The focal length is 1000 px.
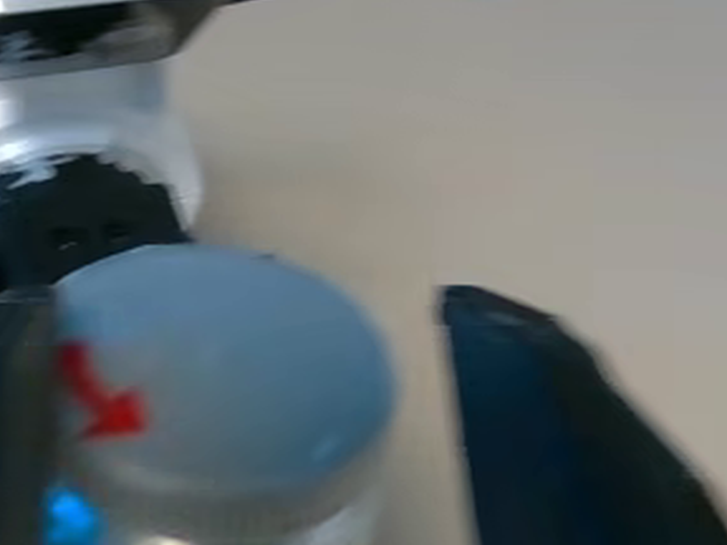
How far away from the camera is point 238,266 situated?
0.16 metres

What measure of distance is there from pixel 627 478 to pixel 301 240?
0.33 meters

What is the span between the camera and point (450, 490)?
33.2cm

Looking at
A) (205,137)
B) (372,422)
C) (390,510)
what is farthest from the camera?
(205,137)

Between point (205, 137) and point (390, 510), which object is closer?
point (390, 510)

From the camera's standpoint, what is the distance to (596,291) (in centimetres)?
41.1

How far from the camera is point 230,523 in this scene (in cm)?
13.0

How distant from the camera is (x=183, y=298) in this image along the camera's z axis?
0.15m

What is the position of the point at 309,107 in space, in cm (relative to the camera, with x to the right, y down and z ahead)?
(-2.8, -8.3, 50.3)

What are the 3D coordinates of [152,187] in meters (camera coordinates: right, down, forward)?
(-0.048, -0.019, 0.221)

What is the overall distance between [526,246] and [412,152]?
0.08 m

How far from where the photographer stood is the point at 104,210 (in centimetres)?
20.8

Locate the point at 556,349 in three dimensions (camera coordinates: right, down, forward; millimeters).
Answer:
(20, 8, 112)

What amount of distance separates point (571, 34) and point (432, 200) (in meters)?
0.18

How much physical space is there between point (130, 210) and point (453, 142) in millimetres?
293

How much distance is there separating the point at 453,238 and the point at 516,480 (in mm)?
326

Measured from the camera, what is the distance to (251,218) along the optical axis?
43.2 centimetres

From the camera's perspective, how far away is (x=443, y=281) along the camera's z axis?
40.8 cm

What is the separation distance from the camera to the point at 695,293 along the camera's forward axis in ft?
1.36

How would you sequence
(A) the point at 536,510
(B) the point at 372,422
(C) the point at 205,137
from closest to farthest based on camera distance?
(A) the point at 536,510 < (B) the point at 372,422 < (C) the point at 205,137

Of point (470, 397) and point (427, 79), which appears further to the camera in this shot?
point (427, 79)

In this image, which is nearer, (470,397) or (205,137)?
(470,397)

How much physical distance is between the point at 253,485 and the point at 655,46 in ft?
1.62
